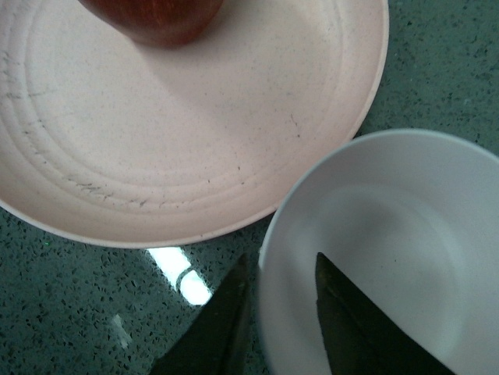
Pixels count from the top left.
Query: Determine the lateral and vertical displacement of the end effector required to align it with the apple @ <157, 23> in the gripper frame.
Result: left: 5.0 cm and up: 6.6 cm
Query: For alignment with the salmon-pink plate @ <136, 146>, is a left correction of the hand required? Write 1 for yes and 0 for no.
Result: 1
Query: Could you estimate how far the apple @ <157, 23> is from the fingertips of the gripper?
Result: roughly 11.8 cm
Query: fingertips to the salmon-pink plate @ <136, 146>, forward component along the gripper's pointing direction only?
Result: roughly 7.8 cm
